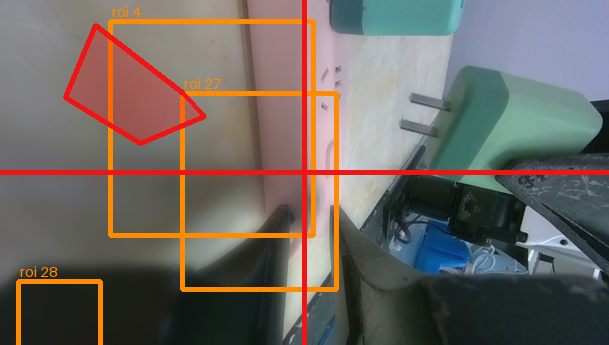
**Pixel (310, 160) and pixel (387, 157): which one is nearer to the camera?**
Pixel (310, 160)

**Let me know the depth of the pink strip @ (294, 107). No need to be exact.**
126 millimetres

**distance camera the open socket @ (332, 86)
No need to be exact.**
134 millimetres

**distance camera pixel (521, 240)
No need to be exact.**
370 millimetres

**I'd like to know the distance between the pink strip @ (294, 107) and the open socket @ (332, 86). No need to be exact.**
21 millimetres

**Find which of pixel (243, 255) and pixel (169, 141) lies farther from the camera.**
Pixel (169, 141)

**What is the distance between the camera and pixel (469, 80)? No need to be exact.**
111 millimetres

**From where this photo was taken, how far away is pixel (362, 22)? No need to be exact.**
112 millimetres

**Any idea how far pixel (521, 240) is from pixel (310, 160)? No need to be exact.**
358 millimetres

